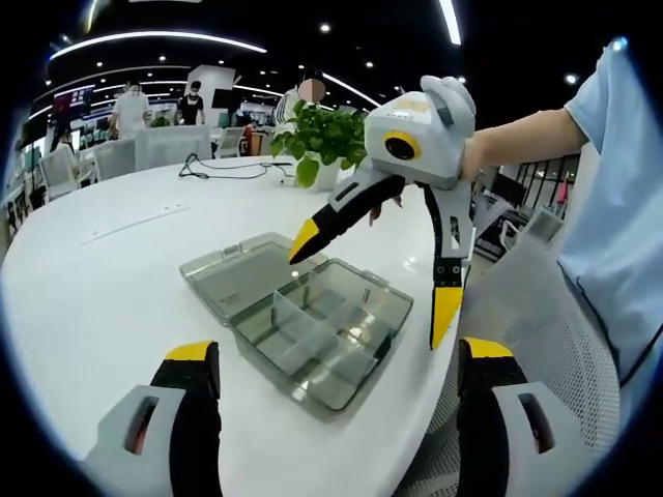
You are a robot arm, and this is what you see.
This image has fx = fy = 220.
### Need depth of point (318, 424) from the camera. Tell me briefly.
From the lens, point (318, 424) is about 5 in away.

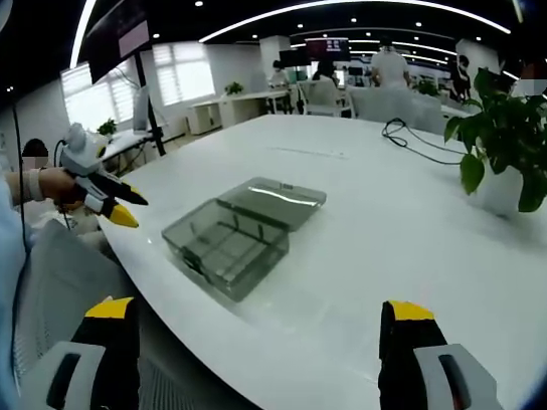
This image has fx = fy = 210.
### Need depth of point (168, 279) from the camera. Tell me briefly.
From the lens, point (168, 279) is about 11 in away.

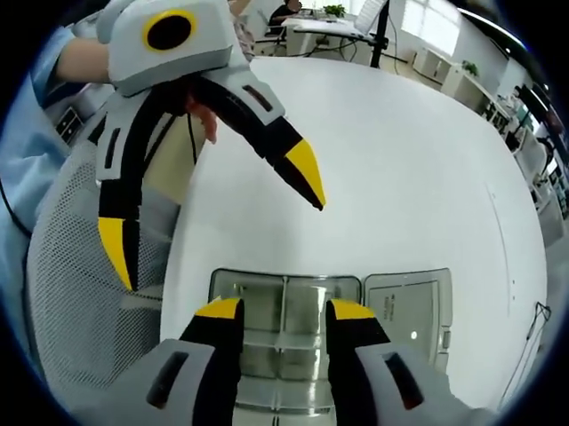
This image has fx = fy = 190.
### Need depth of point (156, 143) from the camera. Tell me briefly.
From the lens, point (156, 143) is about 51 in away.

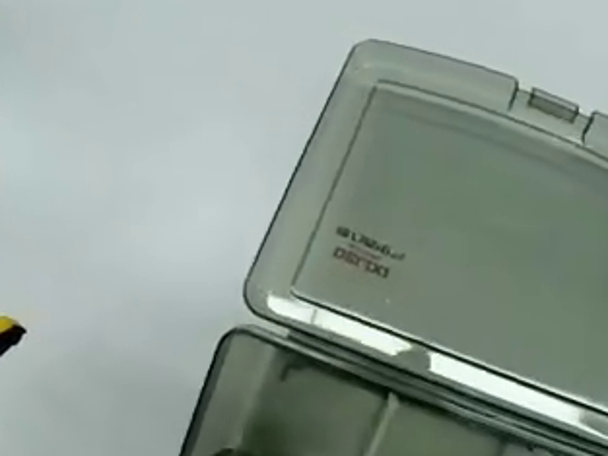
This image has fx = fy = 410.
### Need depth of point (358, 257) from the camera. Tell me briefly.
From the lens, point (358, 257) is about 5 in away.

